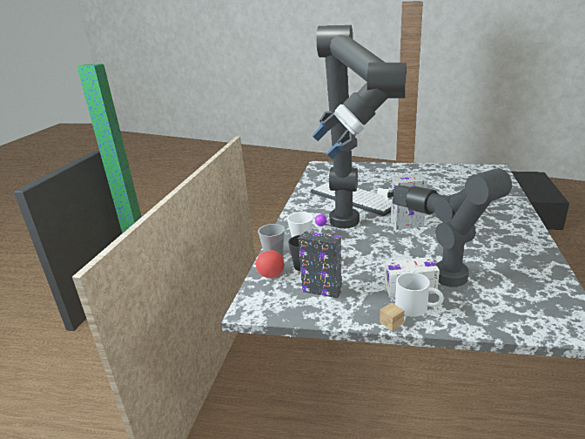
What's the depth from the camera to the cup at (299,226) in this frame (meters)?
1.38 meters
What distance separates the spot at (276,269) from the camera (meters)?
1.22 meters
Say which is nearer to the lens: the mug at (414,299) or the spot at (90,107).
the mug at (414,299)
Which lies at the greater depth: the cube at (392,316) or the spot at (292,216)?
the spot at (292,216)
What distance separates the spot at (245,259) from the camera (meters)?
2.32 meters
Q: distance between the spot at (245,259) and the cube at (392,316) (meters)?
1.39 meters
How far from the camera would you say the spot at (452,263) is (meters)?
1.14 meters
